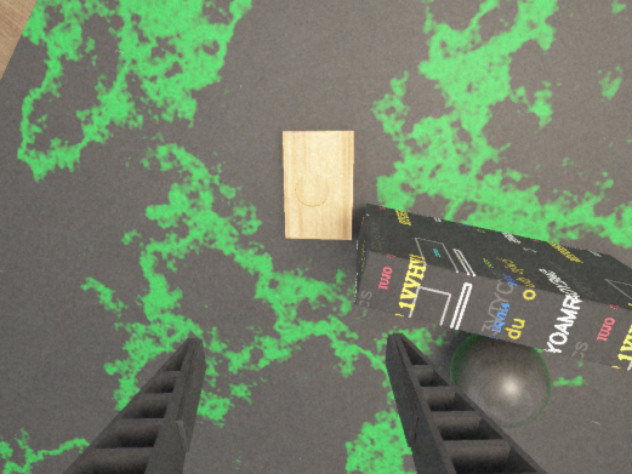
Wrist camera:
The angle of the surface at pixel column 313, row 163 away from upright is 90 degrees.
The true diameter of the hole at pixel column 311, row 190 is 27 mm.
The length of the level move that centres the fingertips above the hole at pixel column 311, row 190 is 21 mm.
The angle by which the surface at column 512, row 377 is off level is 35 degrees.
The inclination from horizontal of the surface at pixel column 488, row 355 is 64 degrees.
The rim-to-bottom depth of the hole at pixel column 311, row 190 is 4 mm.
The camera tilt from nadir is 19 degrees.
